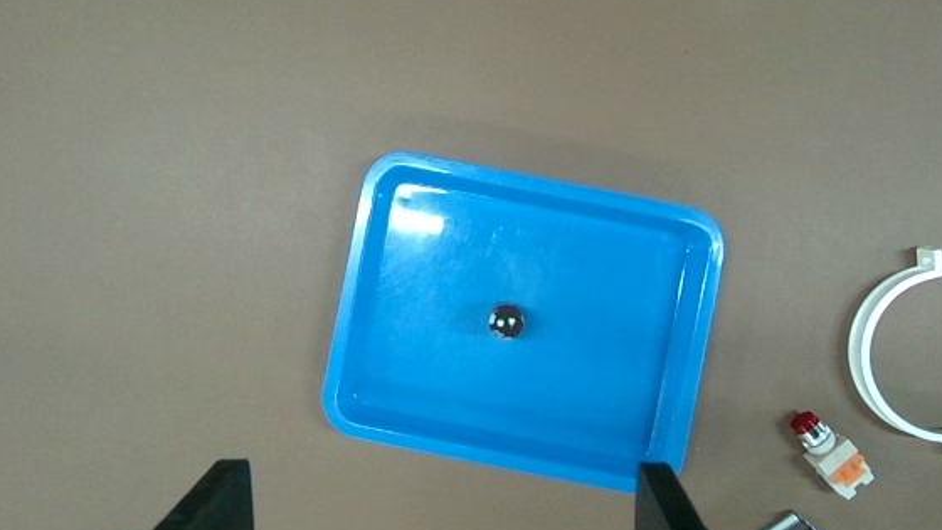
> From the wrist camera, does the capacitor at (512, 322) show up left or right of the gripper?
right
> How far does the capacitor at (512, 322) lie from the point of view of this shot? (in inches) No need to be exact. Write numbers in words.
twenty-three inches
